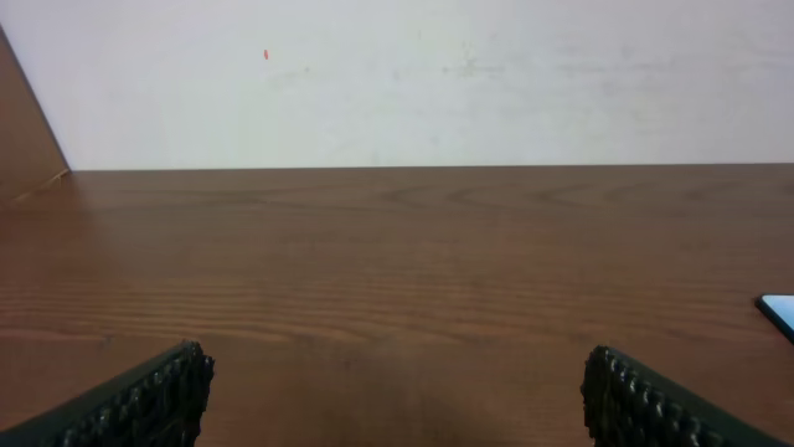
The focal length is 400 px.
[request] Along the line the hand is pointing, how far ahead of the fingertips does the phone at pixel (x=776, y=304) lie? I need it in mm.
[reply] around 201mm
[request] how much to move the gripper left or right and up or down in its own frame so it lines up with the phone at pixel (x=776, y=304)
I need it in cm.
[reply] right 31.6cm, down 13.6cm
